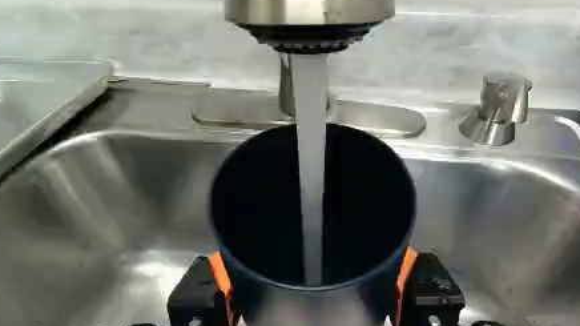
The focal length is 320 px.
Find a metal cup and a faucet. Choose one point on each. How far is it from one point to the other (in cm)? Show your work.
Metal cup: pixel (253, 224), depth ≈ 14.6 cm
Faucet: pixel (490, 124), depth ≈ 31.9 cm
Difference in the image plane ≈ 22.2 cm
Depth difference = 31.9 − 14.6 = 17.3 cm
Distance = √(difference in the image plane² + depth difference²) = √(22.2² + 17.3²) = 28.1 cm
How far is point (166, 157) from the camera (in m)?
0.361
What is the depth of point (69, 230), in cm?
35.5
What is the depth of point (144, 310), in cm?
41.0
